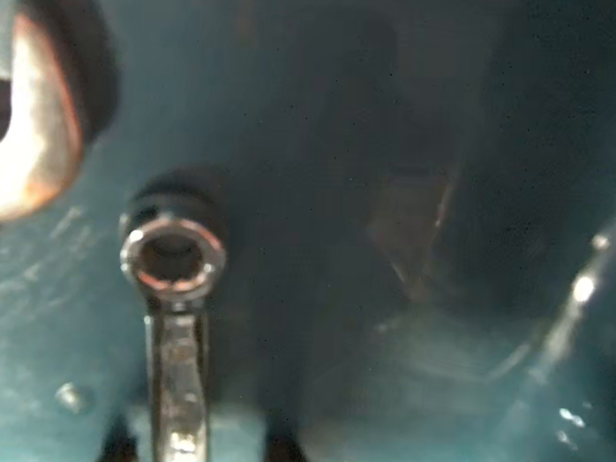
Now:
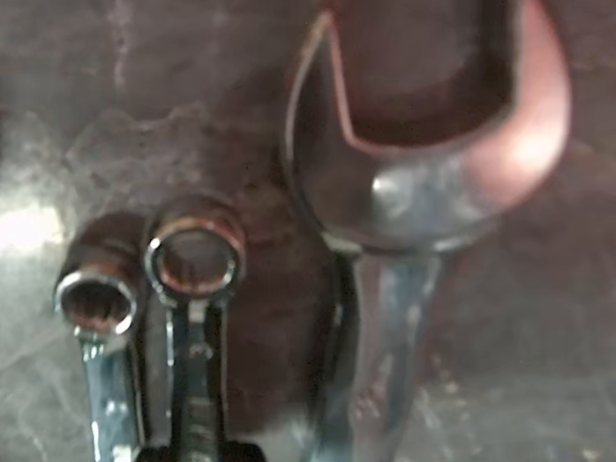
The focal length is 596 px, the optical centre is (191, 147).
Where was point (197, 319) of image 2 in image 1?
moved
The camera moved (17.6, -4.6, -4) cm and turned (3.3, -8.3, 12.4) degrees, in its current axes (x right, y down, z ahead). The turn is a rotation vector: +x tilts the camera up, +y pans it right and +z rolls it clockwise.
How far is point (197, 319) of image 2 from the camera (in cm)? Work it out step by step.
Same point in image 1: it moved, so can't triangulate
Estimated depth: about 8.9 cm
